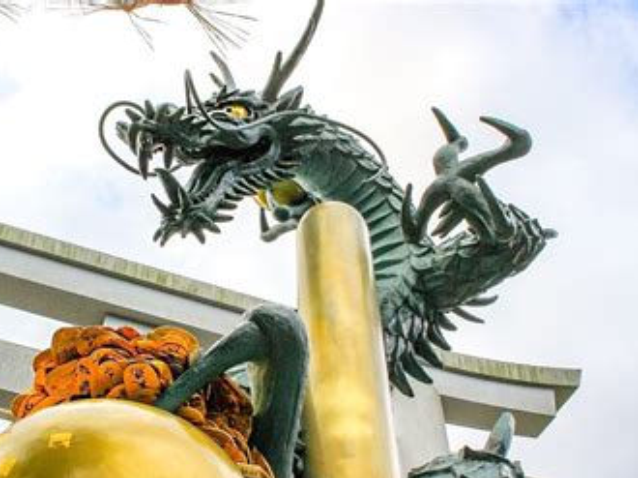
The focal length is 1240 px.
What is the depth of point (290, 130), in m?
4.433
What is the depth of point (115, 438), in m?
2.896
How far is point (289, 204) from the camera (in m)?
4.830
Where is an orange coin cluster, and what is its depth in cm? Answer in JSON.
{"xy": [145, 384], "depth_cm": 309.4}
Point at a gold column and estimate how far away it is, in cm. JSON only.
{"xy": [345, 368], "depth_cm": 391.5}
